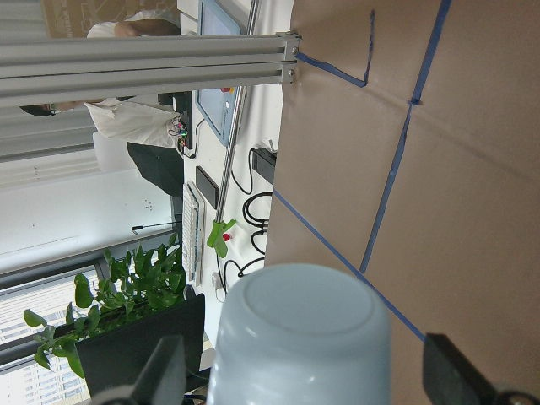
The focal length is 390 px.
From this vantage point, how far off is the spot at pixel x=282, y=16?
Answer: 27 inches.
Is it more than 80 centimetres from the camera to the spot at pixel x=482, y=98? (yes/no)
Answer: No.
